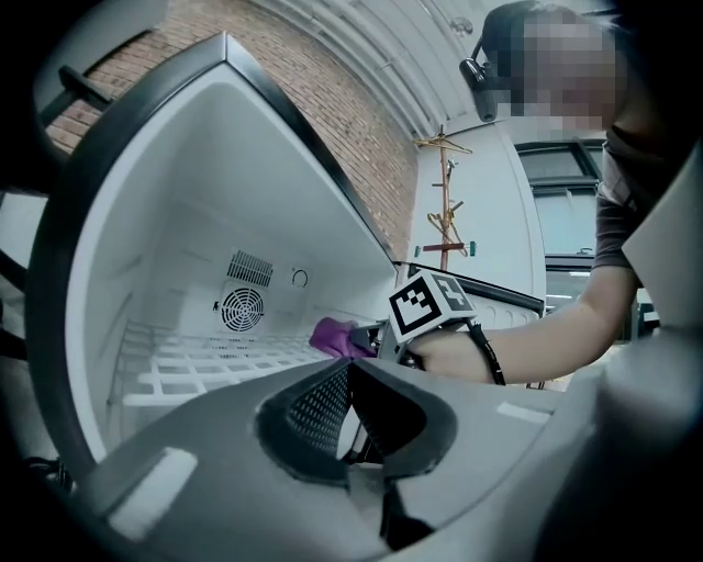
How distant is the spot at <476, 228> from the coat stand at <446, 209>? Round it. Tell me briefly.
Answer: Roughly 70cm in a straight line.
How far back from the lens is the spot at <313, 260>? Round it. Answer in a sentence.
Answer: I'd estimate 39cm.
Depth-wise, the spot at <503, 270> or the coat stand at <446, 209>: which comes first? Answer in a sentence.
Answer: The coat stand at <446, 209> is in front.
